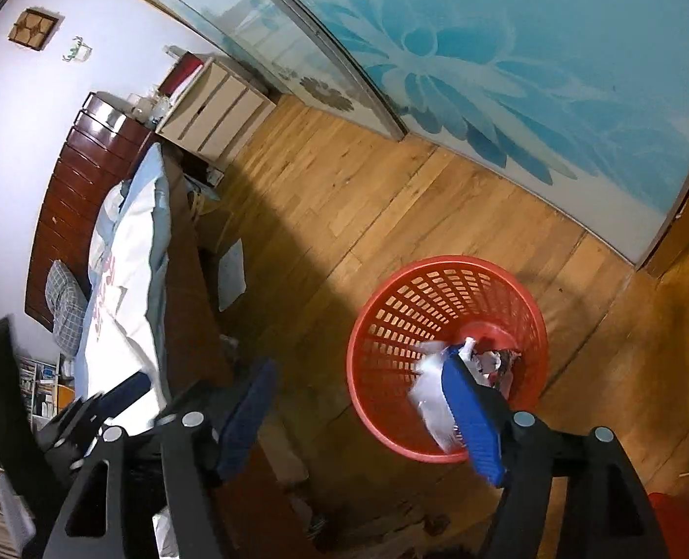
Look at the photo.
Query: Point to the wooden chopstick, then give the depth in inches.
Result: no wooden chopstick in this image
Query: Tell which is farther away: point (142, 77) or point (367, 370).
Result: point (142, 77)
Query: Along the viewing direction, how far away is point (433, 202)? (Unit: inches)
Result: 30.8 inches
